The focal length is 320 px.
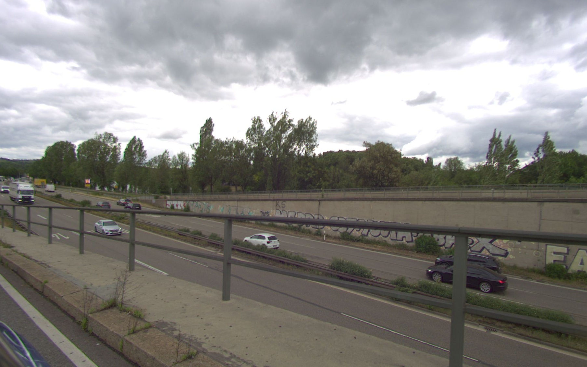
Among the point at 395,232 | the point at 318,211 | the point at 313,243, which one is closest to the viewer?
the point at 395,232

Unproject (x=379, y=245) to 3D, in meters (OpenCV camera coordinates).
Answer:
(9.28, 6.46, 35.33)

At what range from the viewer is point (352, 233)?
37.8 metres

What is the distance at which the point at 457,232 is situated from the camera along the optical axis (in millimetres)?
30997

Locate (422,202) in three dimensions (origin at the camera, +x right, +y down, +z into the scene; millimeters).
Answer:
(12875, 1811, 33014)

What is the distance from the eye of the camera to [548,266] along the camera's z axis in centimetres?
2645

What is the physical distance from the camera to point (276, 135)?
199ft

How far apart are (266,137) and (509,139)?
45872 millimetres

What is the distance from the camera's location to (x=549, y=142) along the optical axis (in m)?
36.5

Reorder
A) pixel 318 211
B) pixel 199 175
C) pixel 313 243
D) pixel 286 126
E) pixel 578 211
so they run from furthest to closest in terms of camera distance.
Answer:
1. pixel 199 175
2. pixel 286 126
3. pixel 318 211
4. pixel 313 243
5. pixel 578 211

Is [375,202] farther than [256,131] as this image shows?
No

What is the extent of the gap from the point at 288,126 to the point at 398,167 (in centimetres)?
2392

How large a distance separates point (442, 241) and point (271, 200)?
75.2 ft

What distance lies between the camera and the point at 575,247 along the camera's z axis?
84.5 ft

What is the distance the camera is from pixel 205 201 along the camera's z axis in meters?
57.3

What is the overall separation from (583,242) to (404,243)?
536 inches

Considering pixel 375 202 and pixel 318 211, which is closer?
pixel 375 202

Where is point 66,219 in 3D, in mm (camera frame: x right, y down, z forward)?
(-33526, 5200, 46781)

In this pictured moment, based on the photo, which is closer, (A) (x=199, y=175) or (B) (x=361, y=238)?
(B) (x=361, y=238)

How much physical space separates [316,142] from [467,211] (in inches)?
1691

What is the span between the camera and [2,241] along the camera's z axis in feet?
30.4

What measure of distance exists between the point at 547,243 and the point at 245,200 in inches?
1439

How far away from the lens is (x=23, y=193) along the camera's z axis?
66.1 metres
